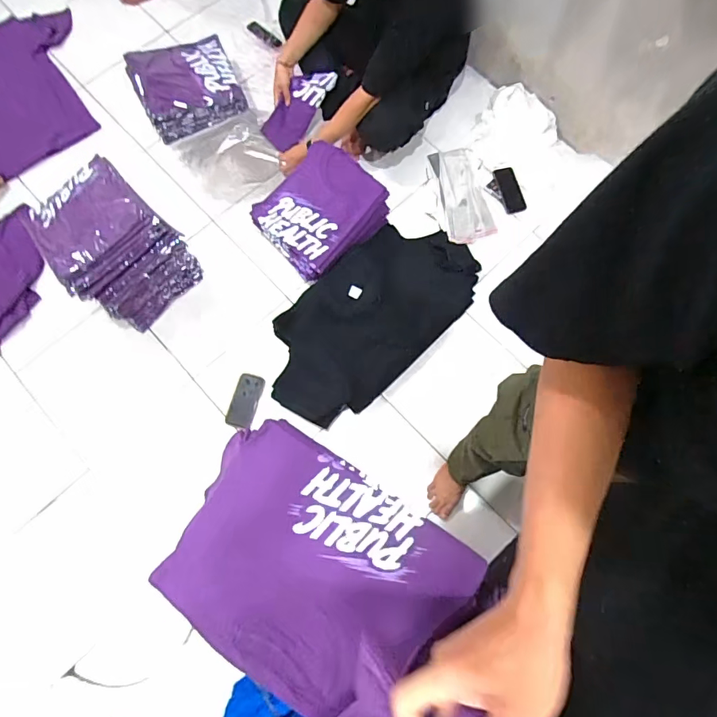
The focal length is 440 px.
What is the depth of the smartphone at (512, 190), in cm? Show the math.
Edges: (501, 168), (517, 213)
Real size across the view ~ 17.1 cm
Size in pixels = sqrt((517 - 501)**2 + (213 - 168)**2) = 48 px
Distance = focal length * real size / size in pixels = 440 * 17.1 / 48 = 156.8 cm
